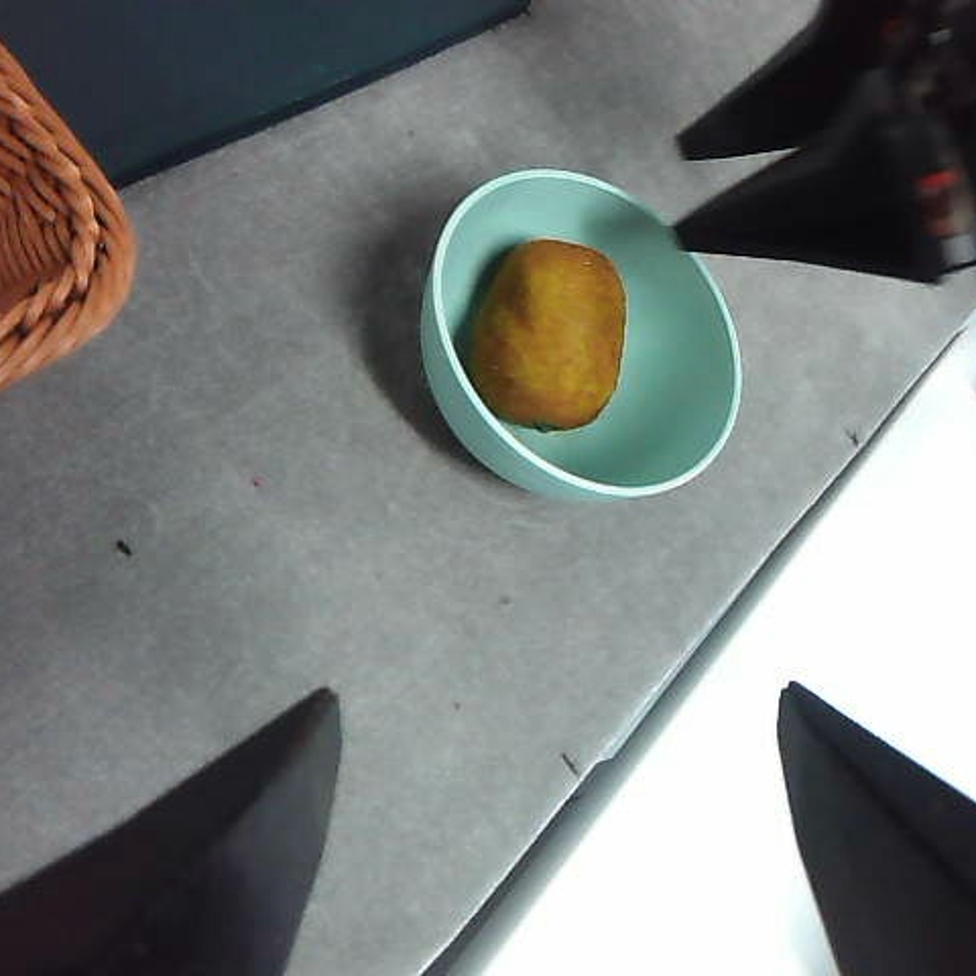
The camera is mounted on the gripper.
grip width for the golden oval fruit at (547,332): 56 millimetres
